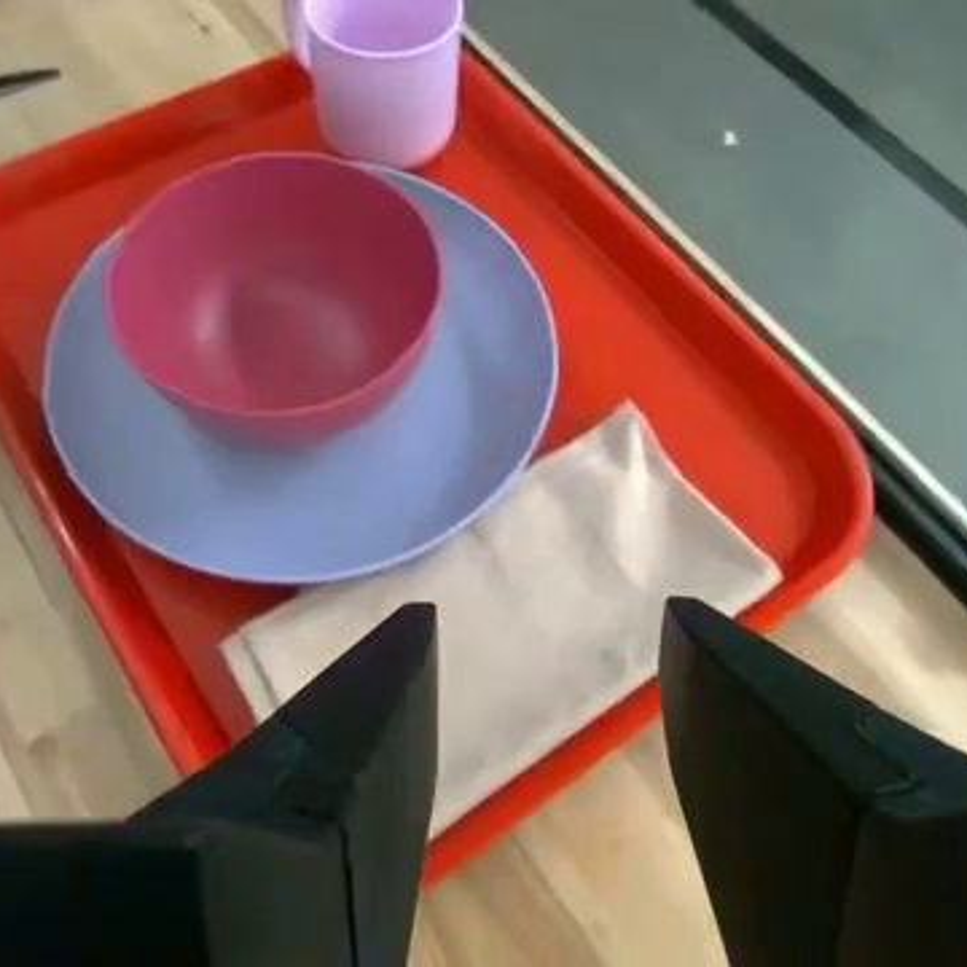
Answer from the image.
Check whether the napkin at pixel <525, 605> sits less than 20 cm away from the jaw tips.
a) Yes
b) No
b) No

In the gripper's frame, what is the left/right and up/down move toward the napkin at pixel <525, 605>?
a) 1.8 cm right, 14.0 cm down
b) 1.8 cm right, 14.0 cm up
a) 1.8 cm right, 14.0 cm down

